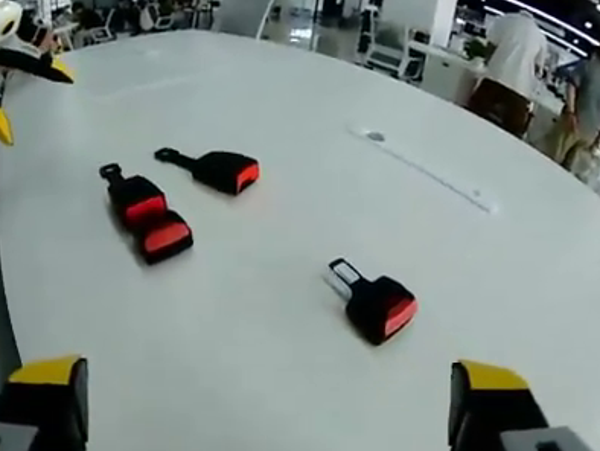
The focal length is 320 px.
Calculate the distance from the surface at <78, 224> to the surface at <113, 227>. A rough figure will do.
5 centimetres
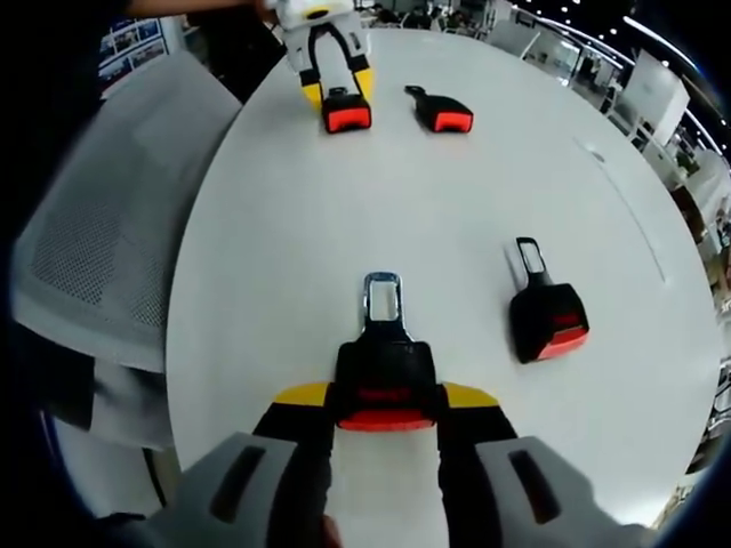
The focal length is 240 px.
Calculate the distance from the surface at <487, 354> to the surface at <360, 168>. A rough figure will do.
18 centimetres
